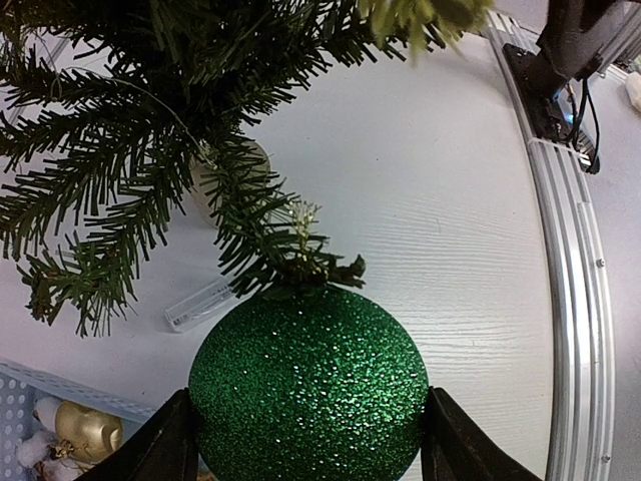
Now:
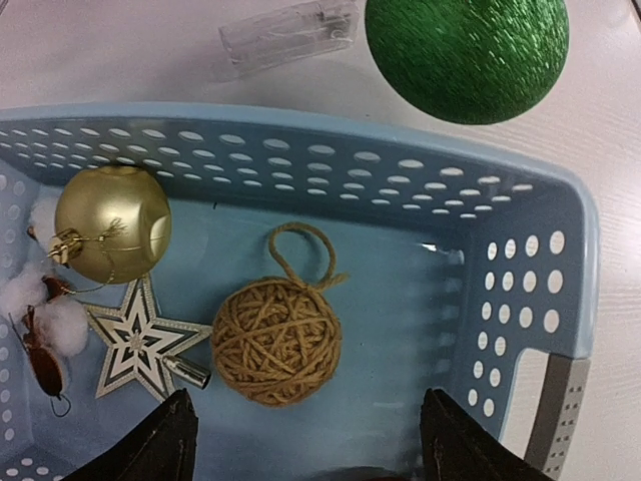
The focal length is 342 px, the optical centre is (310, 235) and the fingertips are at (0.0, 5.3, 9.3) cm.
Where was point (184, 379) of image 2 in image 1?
out of view
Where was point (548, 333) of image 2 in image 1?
out of view
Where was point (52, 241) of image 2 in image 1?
[58, 446]
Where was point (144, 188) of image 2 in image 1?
[103, 419]
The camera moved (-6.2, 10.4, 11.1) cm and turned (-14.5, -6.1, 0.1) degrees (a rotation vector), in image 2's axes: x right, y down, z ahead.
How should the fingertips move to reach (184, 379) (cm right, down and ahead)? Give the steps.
Same point in image 1: out of view, so can't triangulate
Estimated depth ~ 15.7 cm
Right of the camera ~ -6.5 cm
Down from the camera ~ 7.4 cm
From the fingertips = (right, down, depth) - fingertips = (-6.5, 7.4, 15.7) - (0.0, 5.3, 9.3) = (-6.5, 2.1, 6.4) cm
Would the fingertips close on that exact spot? no
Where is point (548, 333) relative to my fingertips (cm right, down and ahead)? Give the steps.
Same point in image 1: out of view, so can't triangulate
Estimated depth ~ 10.3 cm
Right of the camera ~ 8.9 cm
Down from the camera ~ 3.7 cm
From the fingertips = (right, down, depth) - fingertips = (8.9, 3.7, 10.3) - (0.0, 5.3, 9.3) = (8.9, -1.6, 1.0) cm
Would the fingertips close on that exact spot? no
